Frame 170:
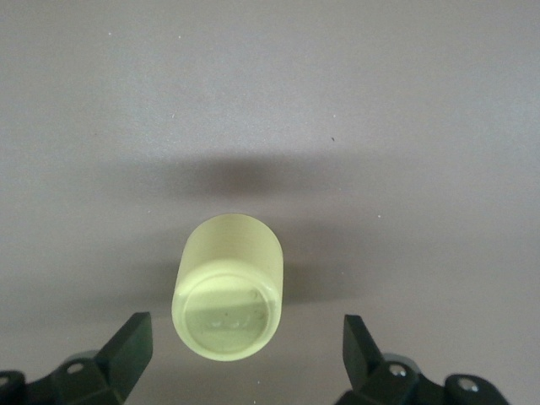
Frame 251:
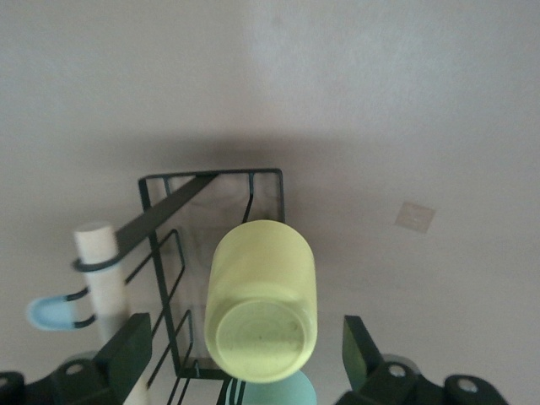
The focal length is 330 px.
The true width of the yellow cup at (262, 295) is 6 centimeters.
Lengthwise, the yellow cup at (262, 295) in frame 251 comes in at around 9 centimeters.
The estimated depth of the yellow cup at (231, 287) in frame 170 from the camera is 16 centimeters.
